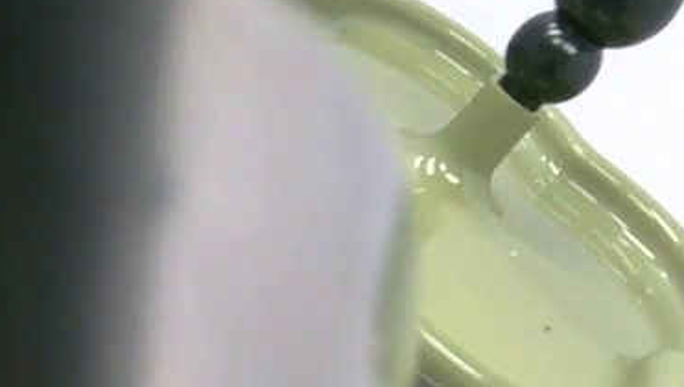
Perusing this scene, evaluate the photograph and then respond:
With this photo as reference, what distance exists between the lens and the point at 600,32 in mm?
213

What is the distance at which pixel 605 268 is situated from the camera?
10.32 inches

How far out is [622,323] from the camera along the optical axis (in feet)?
0.773

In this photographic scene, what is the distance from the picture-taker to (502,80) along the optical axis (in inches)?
9.03

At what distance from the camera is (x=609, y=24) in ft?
0.693

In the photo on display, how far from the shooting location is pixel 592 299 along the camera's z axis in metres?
0.237
